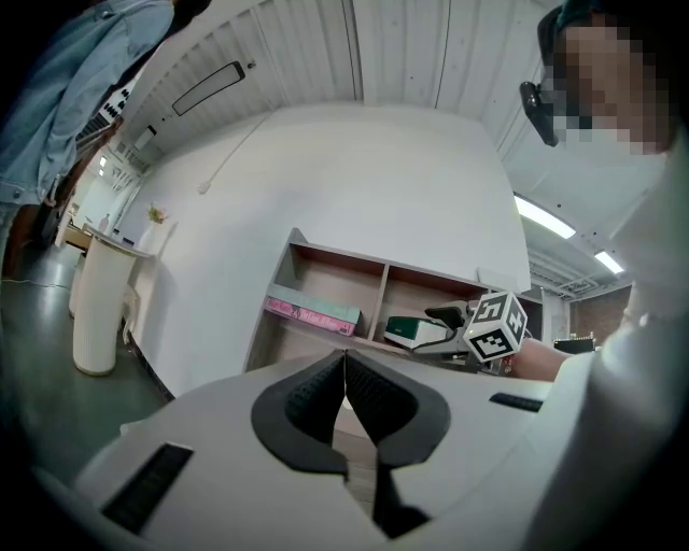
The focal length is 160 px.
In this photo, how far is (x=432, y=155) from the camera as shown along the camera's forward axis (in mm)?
728

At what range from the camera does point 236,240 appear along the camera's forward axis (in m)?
0.696

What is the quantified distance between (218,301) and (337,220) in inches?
25.07

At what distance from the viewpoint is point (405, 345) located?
331mm

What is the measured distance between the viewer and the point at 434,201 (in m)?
0.630

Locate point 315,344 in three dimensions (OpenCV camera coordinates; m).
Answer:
(-0.092, 0.239, 0.512)

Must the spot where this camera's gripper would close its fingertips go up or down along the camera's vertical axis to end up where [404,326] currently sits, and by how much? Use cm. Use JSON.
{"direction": "down", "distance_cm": 7.3}

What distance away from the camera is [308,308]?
38.4cm

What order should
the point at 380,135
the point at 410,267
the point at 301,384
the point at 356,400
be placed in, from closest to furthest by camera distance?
the point at 301,384 < the point at 356,400 < the point at 410,267 < the point at 380,135

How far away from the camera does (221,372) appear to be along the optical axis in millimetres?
518

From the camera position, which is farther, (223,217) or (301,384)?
(223,217)

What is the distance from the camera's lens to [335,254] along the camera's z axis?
475mm

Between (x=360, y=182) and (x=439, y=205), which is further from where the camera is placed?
(x=360, y=182)

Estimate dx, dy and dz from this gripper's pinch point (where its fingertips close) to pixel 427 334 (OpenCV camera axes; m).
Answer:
(0.175, 0.079, 0.208)

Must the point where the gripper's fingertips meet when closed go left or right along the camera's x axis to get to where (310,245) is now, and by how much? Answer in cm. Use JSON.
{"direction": "left", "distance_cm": 10.7}

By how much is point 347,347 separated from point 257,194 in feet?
2.845

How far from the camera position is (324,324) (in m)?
0.372

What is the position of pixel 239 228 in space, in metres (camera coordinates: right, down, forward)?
(-0.519, -0.223, 0.716)

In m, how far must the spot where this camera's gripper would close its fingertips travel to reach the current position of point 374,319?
0.292

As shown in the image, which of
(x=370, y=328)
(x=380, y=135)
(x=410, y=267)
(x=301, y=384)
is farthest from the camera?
(x=380, y=135)

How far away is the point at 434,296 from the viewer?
506 mm

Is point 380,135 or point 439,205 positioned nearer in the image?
point 439,205

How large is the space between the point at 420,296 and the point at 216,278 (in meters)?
0.862

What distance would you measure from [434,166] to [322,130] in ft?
2.582

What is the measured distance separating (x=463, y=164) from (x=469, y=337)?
0.998m

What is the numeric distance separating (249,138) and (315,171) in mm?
973

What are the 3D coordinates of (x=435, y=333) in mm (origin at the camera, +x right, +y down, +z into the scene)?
(201, 132, 318)
